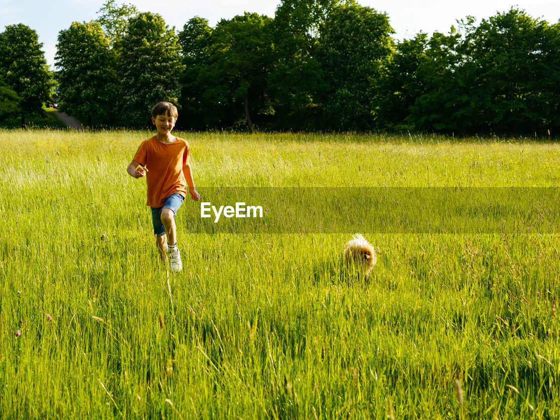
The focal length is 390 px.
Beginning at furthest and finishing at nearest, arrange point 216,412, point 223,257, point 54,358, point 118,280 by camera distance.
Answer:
point 223,257 > point 118,280 > point 54,358 > point 216,412

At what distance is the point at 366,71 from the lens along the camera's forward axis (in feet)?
111

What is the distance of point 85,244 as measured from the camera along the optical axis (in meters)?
3.93

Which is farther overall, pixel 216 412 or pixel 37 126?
pixel 37 126

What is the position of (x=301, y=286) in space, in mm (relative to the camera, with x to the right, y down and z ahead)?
(159, 574, 2894)

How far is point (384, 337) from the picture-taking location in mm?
2267

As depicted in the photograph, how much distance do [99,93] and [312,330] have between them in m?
43.7

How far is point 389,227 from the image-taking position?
468cm

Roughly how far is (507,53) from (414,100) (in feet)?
22.6

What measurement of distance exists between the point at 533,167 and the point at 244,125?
38.0m

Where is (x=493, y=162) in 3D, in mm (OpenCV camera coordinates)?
(5453, -1209, 9848)

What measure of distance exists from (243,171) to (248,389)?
6.15 m

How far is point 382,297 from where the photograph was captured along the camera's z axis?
2710 mm

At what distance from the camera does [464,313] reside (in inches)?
101

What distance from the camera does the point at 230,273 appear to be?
312cm

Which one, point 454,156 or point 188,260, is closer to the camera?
point 188,260

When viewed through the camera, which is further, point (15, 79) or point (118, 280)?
point (15, 79)

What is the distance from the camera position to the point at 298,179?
7.23 metres

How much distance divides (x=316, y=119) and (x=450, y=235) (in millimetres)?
36104

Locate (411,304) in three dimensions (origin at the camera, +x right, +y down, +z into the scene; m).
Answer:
(0.92, 0.66, 2.70)

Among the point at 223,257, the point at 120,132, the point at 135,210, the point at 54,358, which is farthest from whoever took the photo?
the point at 120,132

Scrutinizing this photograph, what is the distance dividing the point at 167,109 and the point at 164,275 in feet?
4.94

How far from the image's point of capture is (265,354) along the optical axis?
2.19m
